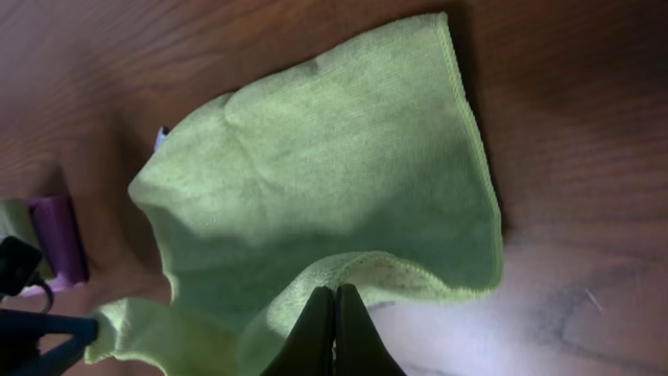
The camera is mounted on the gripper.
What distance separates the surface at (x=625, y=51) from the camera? The camera is 139 mm from the surface at (x=625, y=51).
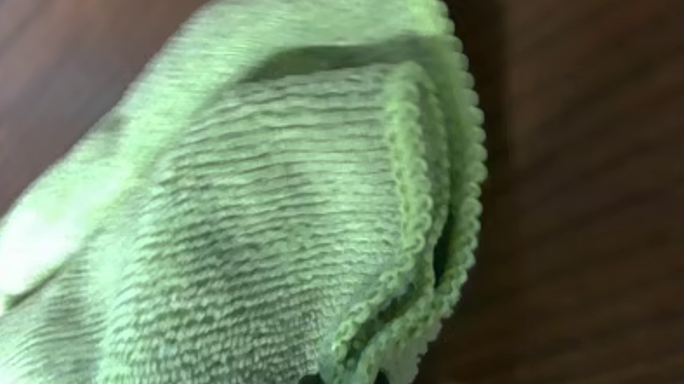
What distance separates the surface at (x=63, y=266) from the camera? The camera is 144 mm from the surface at (x=63, y=266).
